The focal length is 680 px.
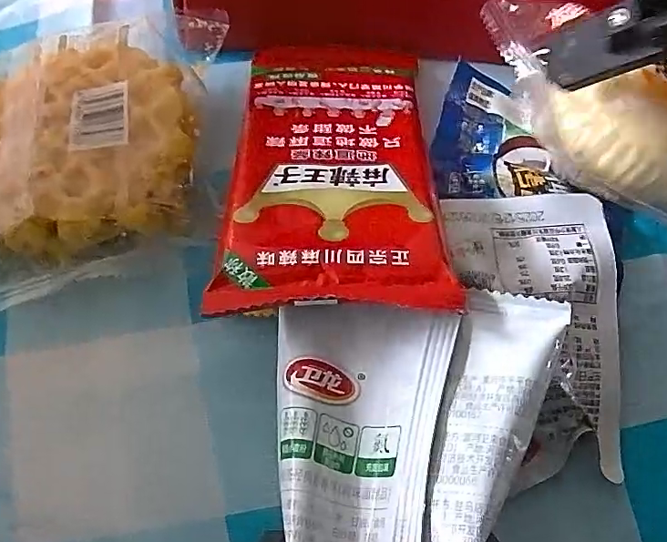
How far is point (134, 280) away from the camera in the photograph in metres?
0.193

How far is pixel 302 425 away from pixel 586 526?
0.086 metres

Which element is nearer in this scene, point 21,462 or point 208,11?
point 21,462

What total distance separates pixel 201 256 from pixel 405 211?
6.2 cm

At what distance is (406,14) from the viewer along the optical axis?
23.9 centimetres

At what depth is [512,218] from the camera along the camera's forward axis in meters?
0.196

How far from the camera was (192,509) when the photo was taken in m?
0.162

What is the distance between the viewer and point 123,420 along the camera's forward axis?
173mm

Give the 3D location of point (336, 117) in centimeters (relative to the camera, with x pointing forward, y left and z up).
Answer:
(21.3, -0.1, 4.9)

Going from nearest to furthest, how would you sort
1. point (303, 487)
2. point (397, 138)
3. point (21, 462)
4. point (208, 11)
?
point (303, 487) < point (21, 462) < point (397, 138) < point (208, 11)

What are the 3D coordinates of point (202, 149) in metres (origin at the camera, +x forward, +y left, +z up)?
(0.222, 0.043, 0.041)

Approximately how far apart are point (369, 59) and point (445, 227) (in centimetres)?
8.6

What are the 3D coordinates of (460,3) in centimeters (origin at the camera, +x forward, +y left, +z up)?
(23.5, -4.4, 10.0)

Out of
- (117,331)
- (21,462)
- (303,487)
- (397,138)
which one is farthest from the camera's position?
(397,138)

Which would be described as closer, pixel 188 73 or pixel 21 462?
pixel 21 462

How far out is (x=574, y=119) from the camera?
0.202 metres

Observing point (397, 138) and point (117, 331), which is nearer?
point (117, 331)

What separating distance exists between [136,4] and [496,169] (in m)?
0.171

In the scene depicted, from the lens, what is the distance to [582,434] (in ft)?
0.588

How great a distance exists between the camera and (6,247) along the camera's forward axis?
17.6cm

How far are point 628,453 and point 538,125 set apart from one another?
108 millimetres

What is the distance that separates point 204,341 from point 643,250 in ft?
0.478

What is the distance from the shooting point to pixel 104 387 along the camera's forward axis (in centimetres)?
17.7
